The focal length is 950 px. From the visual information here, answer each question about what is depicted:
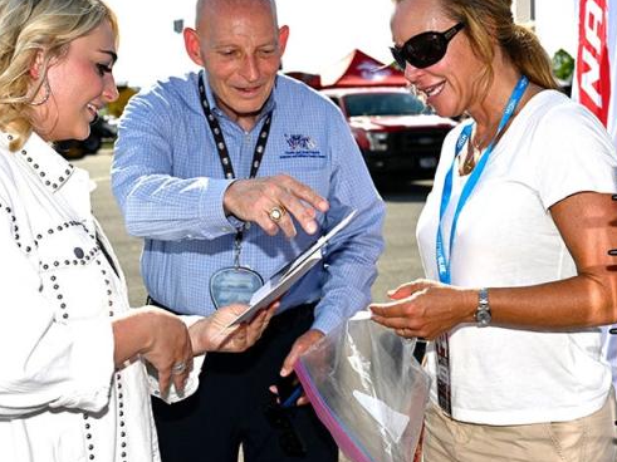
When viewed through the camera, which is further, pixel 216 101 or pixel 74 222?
pixel 216 101

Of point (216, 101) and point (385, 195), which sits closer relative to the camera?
point (216, 101)

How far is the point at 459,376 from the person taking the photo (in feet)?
6.91

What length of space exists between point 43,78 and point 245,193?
1.70ft

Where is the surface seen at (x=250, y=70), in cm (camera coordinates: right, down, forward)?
(-15, -41, 246)

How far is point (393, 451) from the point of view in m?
2.06

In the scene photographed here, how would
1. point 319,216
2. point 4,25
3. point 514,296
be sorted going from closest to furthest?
1. point 4,25
2. point 514,296
3. point 319,216

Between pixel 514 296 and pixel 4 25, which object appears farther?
pixel 514 296

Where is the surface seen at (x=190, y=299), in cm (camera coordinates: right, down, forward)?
(-31, 18, 256)

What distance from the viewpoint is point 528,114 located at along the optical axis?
1.98m

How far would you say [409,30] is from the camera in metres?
2.10

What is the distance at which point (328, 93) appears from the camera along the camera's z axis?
18.3 m

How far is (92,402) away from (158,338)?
173 mm

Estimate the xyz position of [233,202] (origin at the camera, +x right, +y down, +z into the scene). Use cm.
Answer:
(-16, -6, 203)

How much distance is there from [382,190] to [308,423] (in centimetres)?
1505

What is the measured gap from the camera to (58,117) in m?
1.69

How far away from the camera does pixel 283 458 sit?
2.60 meters

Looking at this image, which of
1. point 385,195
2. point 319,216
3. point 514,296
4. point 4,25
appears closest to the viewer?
point 4,25

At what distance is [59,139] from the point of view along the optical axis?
1.71m

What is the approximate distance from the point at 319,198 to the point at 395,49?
0.47 meters

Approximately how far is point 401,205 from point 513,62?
42.2 ft

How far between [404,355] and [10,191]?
99 centimetres

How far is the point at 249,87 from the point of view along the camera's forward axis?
2.49 metres
